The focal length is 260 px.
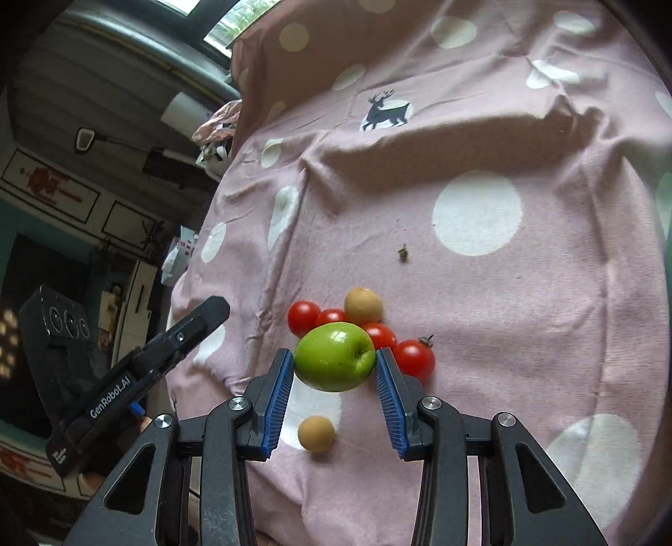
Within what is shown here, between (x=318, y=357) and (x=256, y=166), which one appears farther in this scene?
(x=256, y=166)

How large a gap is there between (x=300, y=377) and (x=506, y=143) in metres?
0.20

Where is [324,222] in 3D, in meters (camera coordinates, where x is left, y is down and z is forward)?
(0.010, -0.062, 0.238)

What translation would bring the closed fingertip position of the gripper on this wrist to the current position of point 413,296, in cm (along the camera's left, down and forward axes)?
(-5.1, -3.1, 3.8)

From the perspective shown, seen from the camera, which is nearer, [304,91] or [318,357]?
[318,357]

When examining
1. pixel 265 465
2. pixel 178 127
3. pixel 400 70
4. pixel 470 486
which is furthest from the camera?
pixel 178 127

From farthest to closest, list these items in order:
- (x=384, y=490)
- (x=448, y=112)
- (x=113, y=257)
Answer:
1. (x=113, y=257)
2. (x=448, y=112)
3. (x=384, y=490)

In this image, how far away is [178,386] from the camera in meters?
0.31

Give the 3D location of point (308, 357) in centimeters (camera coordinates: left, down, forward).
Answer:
(1.2, 3.0, 11.0)

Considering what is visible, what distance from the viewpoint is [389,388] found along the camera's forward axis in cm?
8.9

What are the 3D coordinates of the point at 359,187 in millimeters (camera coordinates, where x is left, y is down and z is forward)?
(-22, -91, 219)

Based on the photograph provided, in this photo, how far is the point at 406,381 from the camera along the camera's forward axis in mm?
91

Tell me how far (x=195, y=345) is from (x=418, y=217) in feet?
0.58

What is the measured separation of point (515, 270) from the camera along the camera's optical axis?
128 millimetres

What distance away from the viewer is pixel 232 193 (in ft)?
1.30

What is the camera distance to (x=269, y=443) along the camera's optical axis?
0.221 feet

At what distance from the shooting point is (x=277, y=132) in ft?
1.27

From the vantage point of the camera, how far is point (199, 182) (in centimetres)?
114.7

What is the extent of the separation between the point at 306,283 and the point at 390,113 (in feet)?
0.70

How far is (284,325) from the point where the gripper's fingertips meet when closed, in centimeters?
10.0

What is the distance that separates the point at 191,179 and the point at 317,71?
3.433 ft

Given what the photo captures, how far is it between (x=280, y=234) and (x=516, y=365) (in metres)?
0.21

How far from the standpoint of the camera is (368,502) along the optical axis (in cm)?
12.0

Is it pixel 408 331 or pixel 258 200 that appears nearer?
pixel 408 331

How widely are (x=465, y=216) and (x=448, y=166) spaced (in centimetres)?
4.6

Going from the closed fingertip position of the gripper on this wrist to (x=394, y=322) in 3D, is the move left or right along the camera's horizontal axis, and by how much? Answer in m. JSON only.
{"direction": "right", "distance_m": 0.038}

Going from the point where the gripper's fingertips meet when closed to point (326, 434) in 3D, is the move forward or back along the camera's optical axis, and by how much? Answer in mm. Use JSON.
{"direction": "forward", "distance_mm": 23}
